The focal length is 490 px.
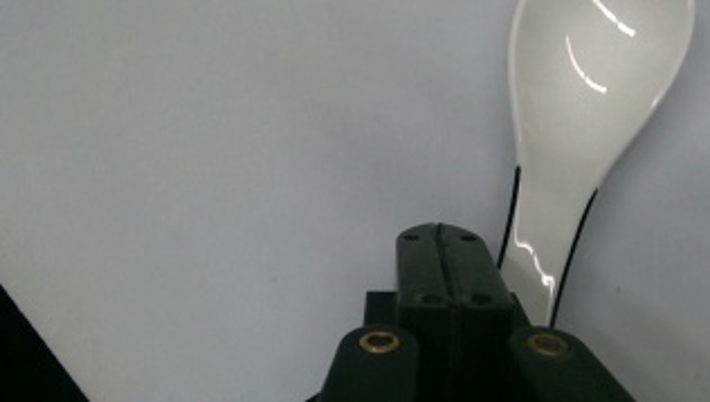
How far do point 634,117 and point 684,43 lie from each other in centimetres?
2.0

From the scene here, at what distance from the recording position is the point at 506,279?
94 millimetres

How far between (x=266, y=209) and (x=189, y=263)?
2.5 cm

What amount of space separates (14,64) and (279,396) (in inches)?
5.84

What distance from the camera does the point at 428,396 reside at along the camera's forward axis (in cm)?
7.2

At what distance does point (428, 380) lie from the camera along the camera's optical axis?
0.072 meters

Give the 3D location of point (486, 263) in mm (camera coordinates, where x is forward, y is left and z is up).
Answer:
(83, -23, -11)

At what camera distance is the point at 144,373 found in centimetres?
12.4

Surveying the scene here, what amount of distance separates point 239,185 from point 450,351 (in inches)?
3.43

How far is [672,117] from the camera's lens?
122 mm

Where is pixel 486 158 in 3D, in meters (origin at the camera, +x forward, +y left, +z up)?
(0.128, -0.035, 0.011)

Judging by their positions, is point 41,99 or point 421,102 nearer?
point 421,102

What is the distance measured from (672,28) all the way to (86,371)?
16.5cm

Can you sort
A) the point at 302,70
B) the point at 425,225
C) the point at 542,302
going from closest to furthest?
the point at 542,302 < the point at 425,225 < the point at 302,70

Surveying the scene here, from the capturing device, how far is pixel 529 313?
0.316ft

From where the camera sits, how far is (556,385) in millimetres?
58

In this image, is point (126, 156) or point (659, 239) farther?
point (126, 156)

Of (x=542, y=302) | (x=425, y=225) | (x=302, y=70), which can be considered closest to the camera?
(x=542, y=302)

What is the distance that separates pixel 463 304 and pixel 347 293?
54 mm

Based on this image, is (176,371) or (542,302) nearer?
(542,302)

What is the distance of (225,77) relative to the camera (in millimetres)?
156

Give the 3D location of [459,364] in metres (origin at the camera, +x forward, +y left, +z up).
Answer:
(0.071, -0.016, -0.025)

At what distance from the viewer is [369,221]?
128 mm
